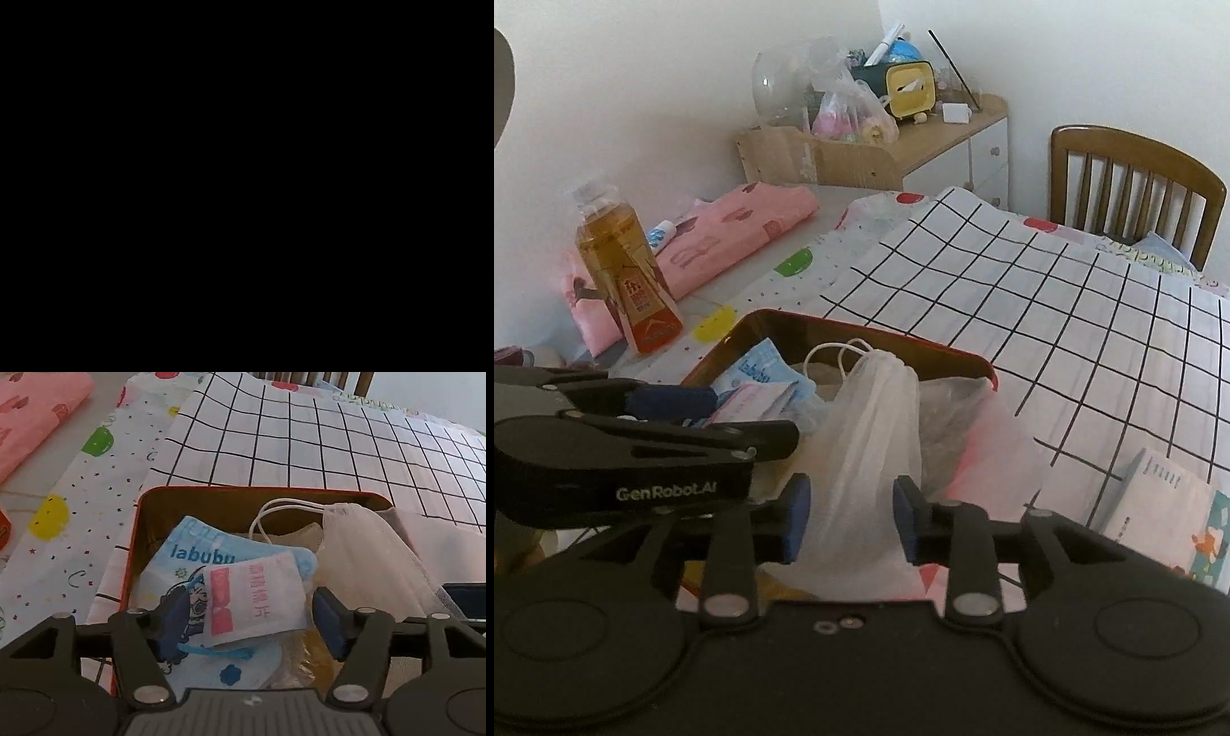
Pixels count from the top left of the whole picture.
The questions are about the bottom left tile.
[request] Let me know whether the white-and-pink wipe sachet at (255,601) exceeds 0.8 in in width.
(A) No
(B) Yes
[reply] (B)
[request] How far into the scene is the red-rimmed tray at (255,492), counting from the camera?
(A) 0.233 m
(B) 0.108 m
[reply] (A)
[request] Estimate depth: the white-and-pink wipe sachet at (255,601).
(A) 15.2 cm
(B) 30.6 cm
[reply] (A)
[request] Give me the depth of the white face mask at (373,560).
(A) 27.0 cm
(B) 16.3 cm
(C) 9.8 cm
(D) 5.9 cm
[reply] (B)
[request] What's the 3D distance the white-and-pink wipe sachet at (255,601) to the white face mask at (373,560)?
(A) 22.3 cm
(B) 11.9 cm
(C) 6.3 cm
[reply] (C)
